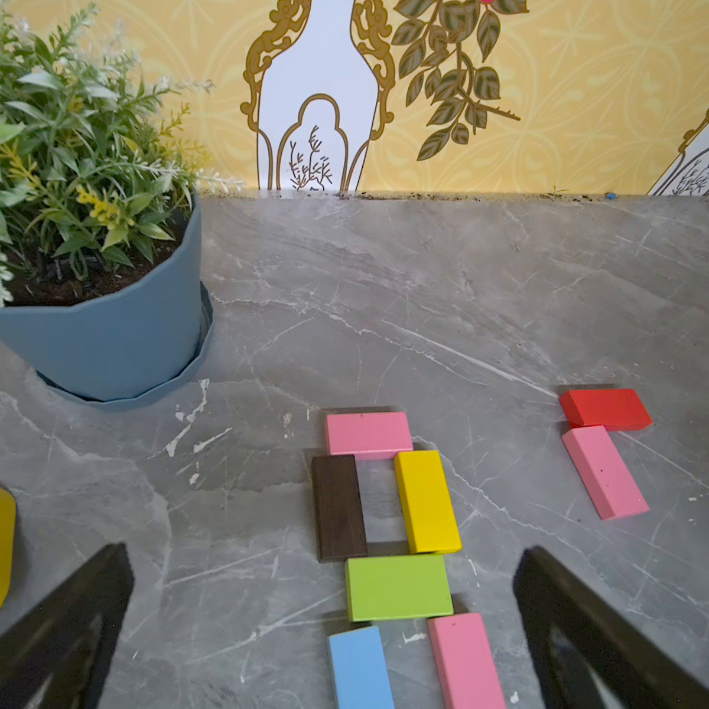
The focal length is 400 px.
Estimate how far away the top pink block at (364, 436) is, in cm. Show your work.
Actual span ≈ 6.0 cm
Edge pixels: (327, 438), (410, 434)
Span in pixels = √((410 − 327)² + (438 − 434)²) = 83 px
Depth = focal length × actual span ÷ span in pixels = 400 × 6.0 ÷ 83 = 28.9 cm
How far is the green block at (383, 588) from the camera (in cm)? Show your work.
Actual span ≈ 6.1 cm
Edge pixels: (346, 590), (448, 585)
Span in pixels = √((448 − 346)² + (590 − 585)²) = 102 px
Depth = focal length × actual span ÷ span in pixels = 400 × 6.1 ÷ 102 = 23.9 cm
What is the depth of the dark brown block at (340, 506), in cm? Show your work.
Actual span ≈ 3.0 cm
Edge pixels: (314, 509), (361, 505)
Span in pixels = √((361 − 314)² + (509 − 505)²) = 47 px
Depth = focal length × actual span ÷ span in pixels = 400 × 3.0 ÷ 47 = 25.5 cm
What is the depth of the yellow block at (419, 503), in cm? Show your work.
Actual span ≈ 3.3 cm
Edge pixels: (402, 507), (450, 498)
Span in pixels = √((450 − 402)² + (507 − 498)²) = 49 px
Depth = focal length × actual span ÷ span in pixels = 400 × 3.3 ÷ 49 = 26.9 cm
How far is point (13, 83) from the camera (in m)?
0.176
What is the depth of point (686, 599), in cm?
25.6
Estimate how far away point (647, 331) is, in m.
0.391
